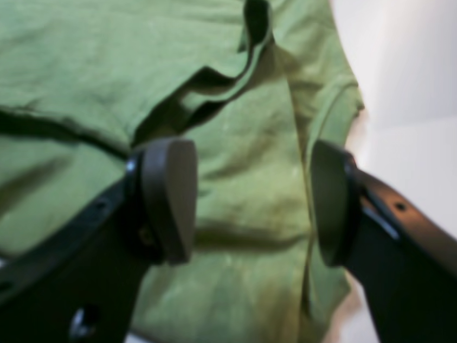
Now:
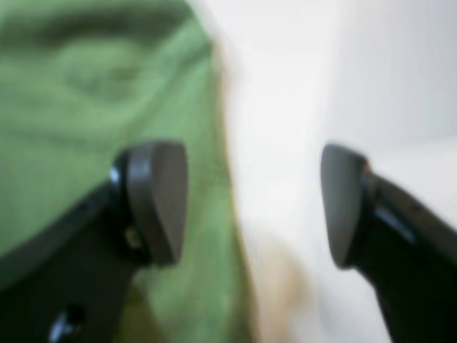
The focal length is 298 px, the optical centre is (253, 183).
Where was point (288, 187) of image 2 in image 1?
[359, 140]
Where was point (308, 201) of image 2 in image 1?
[378, 150]
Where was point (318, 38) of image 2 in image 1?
[367, 49]
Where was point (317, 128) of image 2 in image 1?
[376, 103]
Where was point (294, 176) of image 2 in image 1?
[363, 133]
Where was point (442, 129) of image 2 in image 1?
out of view
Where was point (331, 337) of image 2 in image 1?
hidden
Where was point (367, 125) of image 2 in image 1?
[415, 100]
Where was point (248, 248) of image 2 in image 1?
hidden
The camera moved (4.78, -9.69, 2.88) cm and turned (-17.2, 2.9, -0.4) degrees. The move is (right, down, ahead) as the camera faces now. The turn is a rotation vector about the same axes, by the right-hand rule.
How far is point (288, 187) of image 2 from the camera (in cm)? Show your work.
Match in image 1: (359, 140)
Lens distortion: small
With the camera's turn undone = (359, 140) rotated by (17.2, -2.9, 0.4) degrees = (352, 44)
Parallax in y = 44 - 187 = -143 px
Pixels from centre = 44 - 183 = -139 px
Depth = (focal length * move down - pixels from centre * move ahead) / parallax = (298 * (-9.69) - (-139) * 2.88) / (-143) = (-2887.62 - (-400.32)) / (-143) = -2487.3 / (-143) = 17.4 cm
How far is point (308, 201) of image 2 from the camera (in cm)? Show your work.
Match in image 1: (378, 150)
Lens distortion: small
With the camera's turn undone = (378, 150) rotated by (17.2, -2.9, 0.4) degrees = (371, 56)
Parallax in y = 56 - 201 = -145 px
Pixels from centre = 56 - 183 = -127 px
Depth = (focal length * move down - pixels from centre * move ahead) / parallax = (298 * (-9.69) - (-127) * 2.88) / (-145) = (-2887.62 - (-365.76)) / (-145) = -2521.86 / (-145) = 17.4 cm
